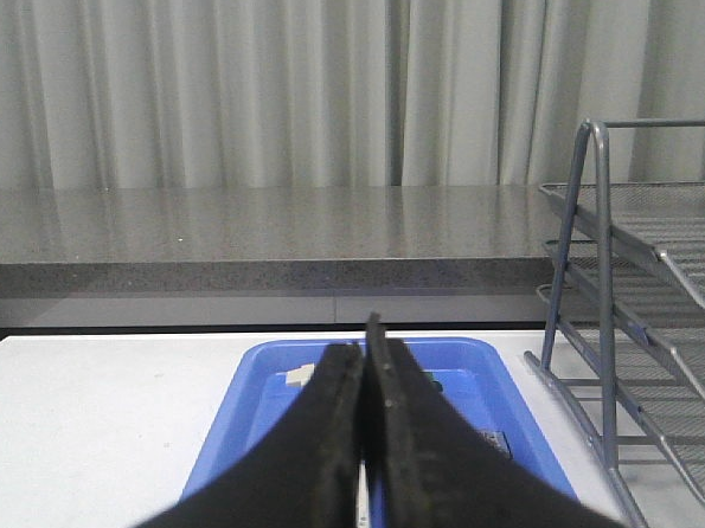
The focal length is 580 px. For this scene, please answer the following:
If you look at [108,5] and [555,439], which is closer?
[555,439]

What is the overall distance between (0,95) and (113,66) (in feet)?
0.865

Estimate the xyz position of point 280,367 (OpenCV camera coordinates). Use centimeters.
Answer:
(-7.7, 11.0, 62.4)

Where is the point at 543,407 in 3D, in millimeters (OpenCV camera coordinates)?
(181, 137, 557)

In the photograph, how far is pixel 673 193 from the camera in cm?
63.8

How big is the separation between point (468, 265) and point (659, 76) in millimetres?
926

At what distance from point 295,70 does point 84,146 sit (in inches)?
19.83

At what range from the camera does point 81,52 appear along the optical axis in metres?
1.264

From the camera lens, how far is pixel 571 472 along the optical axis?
0.464 metres

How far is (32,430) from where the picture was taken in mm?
545

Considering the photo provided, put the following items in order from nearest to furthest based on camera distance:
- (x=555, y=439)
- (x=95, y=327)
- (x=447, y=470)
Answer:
(x=447, y=470) → (x=555, y=439) → (x=95, y=327)

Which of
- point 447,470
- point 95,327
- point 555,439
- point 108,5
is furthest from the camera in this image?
point 108,5

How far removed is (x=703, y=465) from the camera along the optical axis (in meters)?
0.443

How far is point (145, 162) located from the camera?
132.7 cm

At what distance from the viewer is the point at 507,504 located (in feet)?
0.211

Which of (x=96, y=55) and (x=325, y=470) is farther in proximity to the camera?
(x=96, y=55)

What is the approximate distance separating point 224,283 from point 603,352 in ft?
1.512

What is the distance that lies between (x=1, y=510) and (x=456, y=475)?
483mm

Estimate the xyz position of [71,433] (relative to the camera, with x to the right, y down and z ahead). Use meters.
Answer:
(-0.252, 0.152, 0.536)

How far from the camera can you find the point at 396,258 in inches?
28.51

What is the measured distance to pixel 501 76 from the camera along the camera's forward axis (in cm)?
129.7

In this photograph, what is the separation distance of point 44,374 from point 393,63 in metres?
0.952

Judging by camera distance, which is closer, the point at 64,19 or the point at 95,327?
the point at 95,327
